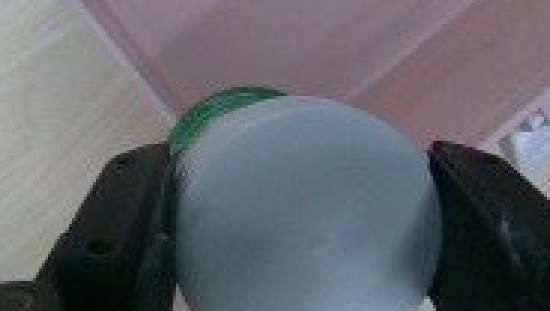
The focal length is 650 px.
Please determine whether the spot at column 249, row 270 is closer to the camera than the spot at column 1, row 300.
Options: Yes | No
No
Along the viewing direction, how far away is the spot at column 180, row 219?
Options: 20.2 cm | 29.8 cm | 13.7 cm | 9.3 cm
9.3 cm
How far apart are the spot at column 249, row 270 and the spot at column 1, row 300 in real space, point to point?
Options: 3.6 cm | 5.8 cm
3.6 cm
